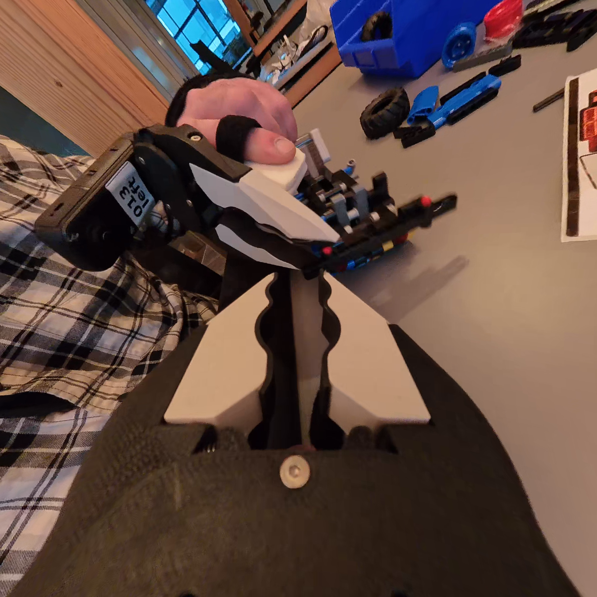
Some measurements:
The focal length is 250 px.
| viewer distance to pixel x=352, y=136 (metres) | 0.355 |
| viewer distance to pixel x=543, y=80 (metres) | 0.200 |
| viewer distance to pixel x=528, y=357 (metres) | 0.122 |
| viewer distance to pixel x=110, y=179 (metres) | 0.170 |
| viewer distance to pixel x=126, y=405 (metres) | 0.065 |
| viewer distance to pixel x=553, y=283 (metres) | 0.130 |
